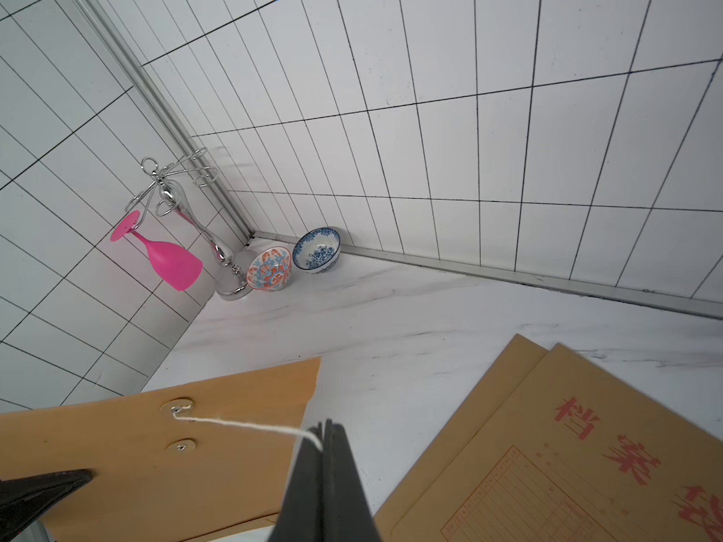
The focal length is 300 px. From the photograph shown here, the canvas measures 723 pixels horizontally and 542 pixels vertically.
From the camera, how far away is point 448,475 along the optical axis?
16.55 inches

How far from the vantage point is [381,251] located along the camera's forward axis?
0.71 m

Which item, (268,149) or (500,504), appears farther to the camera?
(268,149)

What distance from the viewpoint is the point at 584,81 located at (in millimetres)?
328

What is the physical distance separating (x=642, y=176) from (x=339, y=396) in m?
0.48

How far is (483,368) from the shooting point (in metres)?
0.49

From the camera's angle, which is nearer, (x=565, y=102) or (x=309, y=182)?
(x=565, y=102)

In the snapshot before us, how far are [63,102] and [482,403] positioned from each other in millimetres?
897

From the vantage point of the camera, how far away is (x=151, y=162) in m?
0.67

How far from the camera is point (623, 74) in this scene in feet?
1.03

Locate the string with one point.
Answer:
(245, 425)

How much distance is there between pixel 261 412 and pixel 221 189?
0.72 meters

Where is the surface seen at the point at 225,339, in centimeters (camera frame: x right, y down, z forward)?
(-32.3, 15.0, 67.6)

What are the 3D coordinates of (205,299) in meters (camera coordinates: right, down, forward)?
(-0.472, 0.080, 0.857)

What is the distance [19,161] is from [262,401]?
65.7 centimetres

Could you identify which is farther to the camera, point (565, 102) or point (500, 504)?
point (500, 504)

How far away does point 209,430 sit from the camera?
0.801ft

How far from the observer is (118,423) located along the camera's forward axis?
0.20 metres
